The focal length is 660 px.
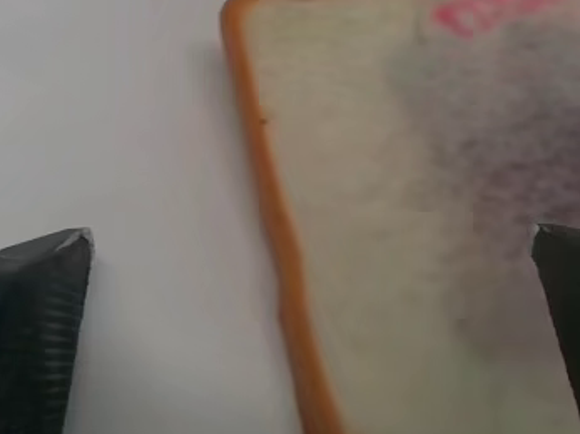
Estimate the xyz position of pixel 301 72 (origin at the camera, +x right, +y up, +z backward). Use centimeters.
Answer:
(0.2, 2.6, -12.0)

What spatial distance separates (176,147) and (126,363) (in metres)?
0.046

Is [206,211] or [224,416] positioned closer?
[224,416]

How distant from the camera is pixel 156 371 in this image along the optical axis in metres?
0.103

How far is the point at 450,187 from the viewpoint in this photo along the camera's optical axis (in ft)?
0.390

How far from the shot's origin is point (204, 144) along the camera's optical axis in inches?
5.23

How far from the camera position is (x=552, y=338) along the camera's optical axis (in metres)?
0.112

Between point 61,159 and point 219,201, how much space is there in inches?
1.19

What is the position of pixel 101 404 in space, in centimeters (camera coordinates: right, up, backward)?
(-2.8, -2.8, -9.6)

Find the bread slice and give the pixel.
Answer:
(512,286)

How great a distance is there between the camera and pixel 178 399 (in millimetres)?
102

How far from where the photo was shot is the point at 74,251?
96 millimetres

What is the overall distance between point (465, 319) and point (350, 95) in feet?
0.145

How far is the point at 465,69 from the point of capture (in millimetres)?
132

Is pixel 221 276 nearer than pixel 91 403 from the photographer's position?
No

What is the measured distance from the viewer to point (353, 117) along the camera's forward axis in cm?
11.9

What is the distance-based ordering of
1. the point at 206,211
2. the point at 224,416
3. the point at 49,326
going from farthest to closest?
the point at 206,211
the point at 224,416
the point at 49,326

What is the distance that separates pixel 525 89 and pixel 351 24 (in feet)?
0.123
